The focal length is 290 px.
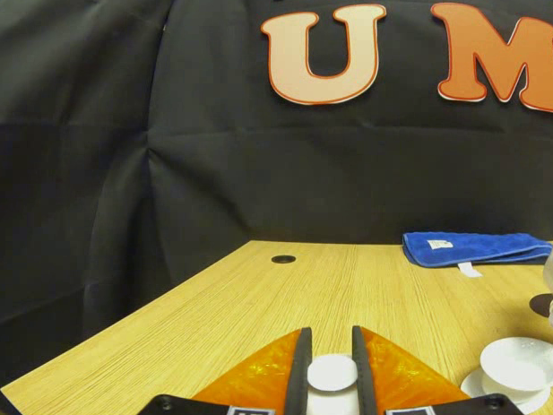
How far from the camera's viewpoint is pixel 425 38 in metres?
0.51

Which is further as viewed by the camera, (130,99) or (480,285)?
(130,99)

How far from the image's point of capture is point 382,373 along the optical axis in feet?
0.30

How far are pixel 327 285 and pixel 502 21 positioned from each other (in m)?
0.84

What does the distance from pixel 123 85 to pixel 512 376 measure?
34.40 inches

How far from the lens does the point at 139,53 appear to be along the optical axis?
59.6 cm

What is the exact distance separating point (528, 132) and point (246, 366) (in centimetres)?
75.4

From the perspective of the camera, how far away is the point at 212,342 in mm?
308

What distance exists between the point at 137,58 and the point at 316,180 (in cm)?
61.4

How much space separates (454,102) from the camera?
1.735 feet

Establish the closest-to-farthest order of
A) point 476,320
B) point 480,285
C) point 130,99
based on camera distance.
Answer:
point 476,320 → point 480,285 → point 130,99

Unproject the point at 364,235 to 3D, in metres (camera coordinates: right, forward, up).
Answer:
(0.225, 0.709, -0.082)

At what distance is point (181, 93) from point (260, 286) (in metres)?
0.59

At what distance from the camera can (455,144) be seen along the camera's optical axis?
55.6 cm

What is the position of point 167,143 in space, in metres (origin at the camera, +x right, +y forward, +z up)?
(-0.298, 0.716, 0.190)

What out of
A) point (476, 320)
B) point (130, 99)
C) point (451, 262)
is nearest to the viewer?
point (476, 320)

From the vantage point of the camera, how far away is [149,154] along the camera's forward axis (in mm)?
713

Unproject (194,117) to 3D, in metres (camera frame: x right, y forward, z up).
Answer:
(-0.226, 0.708, 0.265)

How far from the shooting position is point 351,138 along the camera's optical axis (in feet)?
2.12

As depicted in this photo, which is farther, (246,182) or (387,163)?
(246,182)

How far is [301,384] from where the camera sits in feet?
0.29

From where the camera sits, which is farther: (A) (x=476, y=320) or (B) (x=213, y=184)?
(B) (x=213, y=184)

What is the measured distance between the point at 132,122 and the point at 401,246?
78.3 cm
